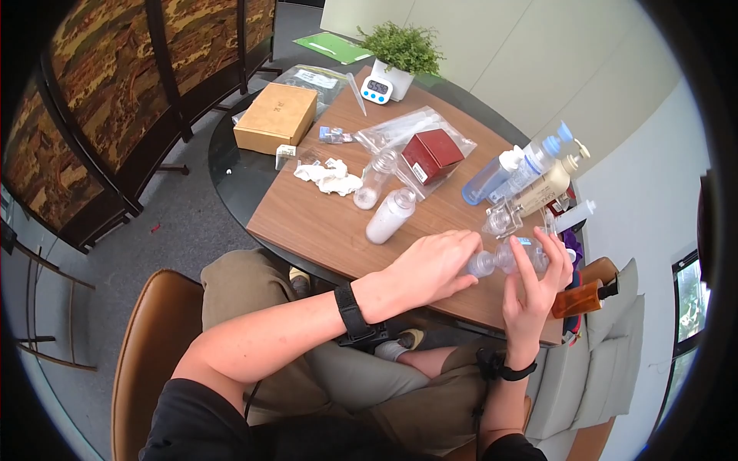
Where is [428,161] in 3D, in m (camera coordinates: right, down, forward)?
(0.140, -0.135, 0.436)

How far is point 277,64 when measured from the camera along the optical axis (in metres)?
1.529

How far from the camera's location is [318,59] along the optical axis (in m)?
1.678

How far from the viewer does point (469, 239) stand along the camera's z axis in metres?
0.281

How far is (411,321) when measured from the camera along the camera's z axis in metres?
0.904

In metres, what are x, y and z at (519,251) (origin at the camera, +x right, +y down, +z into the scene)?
(0.198, 0.026, 0.237)

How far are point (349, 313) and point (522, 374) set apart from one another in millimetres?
300

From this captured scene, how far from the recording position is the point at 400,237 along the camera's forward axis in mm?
380

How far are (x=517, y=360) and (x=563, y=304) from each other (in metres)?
0.321

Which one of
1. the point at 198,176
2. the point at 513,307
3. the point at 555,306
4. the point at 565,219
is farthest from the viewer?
the point at 198,176

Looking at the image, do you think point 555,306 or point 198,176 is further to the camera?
point 198,176

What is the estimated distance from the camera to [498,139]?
647mm

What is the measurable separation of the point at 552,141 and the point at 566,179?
102 mm

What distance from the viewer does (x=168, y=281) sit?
28.8cm

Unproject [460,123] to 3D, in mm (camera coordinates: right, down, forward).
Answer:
(309, -316, 599)

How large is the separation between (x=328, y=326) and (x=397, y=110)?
1.638 ft

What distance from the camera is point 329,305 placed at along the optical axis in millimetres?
261

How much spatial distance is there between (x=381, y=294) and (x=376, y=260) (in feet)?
0.313

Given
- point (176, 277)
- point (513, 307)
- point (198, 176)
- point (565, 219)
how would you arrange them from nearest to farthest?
point (513, 307) < point (176, 277) < point (565, 219) < point (198, 176)

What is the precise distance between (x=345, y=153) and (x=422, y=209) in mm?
175

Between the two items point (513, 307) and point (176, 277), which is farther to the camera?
point (176, 277)

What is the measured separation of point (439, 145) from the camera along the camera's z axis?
1.273ft

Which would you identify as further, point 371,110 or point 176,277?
point 371,110
